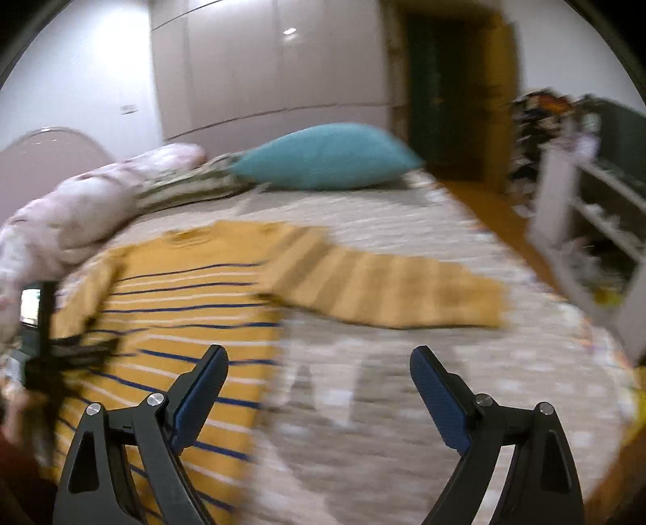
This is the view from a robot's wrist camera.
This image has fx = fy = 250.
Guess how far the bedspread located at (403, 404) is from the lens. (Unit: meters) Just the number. 0.167
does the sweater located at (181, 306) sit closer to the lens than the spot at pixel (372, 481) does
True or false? false
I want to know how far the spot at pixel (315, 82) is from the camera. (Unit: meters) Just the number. 1.623
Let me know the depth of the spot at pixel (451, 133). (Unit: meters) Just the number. 2.400
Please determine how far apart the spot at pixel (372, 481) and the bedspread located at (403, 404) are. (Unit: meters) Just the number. 0.066
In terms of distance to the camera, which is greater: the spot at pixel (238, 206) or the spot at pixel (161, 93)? spot at pixel (161, 93)
